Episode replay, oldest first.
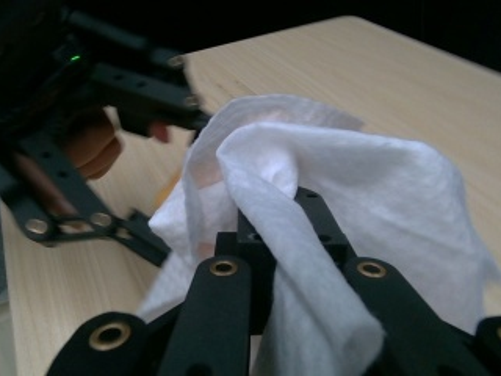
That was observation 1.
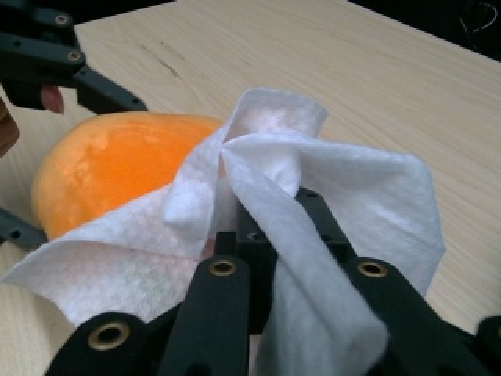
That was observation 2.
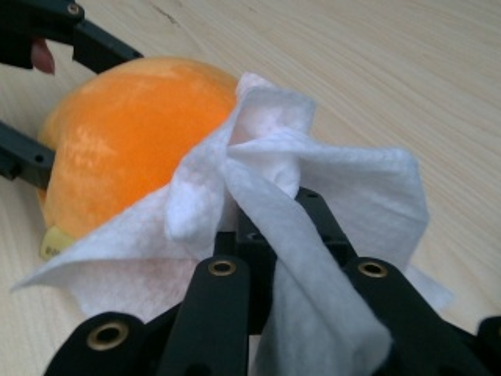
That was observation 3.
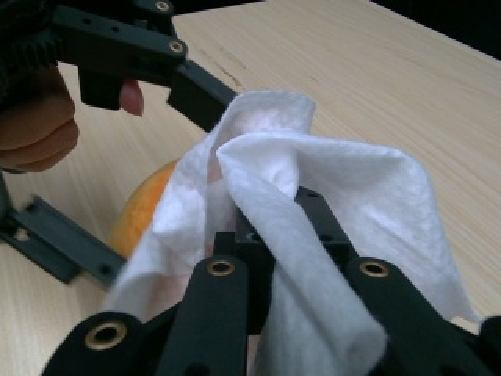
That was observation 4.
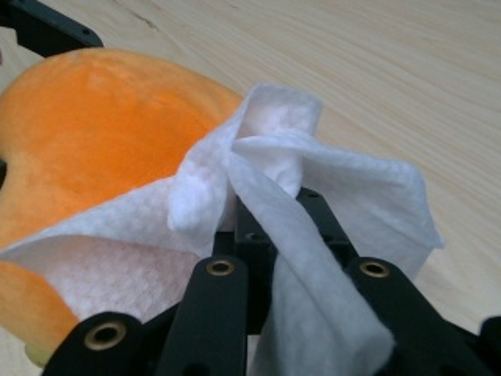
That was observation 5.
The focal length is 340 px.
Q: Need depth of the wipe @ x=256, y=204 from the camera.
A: It's about 3.5 inches away.
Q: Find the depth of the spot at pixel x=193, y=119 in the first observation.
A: 6.5 inches from the camera.
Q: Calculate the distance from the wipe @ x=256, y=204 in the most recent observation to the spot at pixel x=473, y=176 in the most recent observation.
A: About 6.8 inches, straight-line.
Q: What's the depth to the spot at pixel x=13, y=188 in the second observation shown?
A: Depth: 10.2 inches.
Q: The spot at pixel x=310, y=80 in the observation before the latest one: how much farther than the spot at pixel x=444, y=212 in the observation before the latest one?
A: By about 4.7 inches.
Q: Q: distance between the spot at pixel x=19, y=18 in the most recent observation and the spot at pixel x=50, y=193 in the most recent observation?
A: Approximately 3.7 inches.
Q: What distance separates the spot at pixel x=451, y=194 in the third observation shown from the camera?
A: I'd estimate 8.8 inches.
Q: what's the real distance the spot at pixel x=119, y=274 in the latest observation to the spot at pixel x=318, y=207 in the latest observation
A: Roughly 2.3 inches.
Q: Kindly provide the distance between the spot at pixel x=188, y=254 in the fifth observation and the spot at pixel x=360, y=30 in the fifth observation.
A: Estimated: 11.4 inches.
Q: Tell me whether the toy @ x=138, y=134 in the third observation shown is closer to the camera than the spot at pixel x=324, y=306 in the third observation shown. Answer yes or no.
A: no
